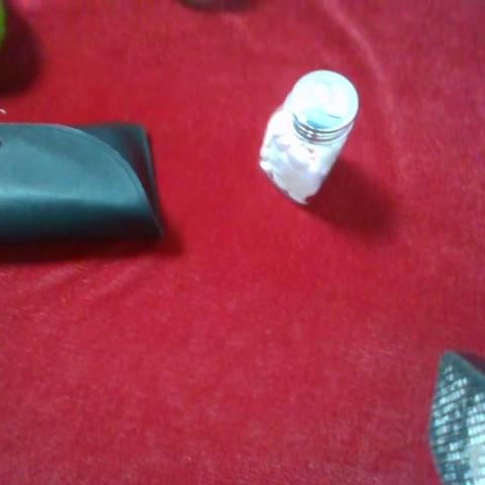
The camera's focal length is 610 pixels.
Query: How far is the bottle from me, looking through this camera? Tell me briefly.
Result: Relative to the camera, the bottle sits at a depth of 11.3 in.
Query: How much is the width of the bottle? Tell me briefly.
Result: The estimated width of the bottle is 1.6 in.
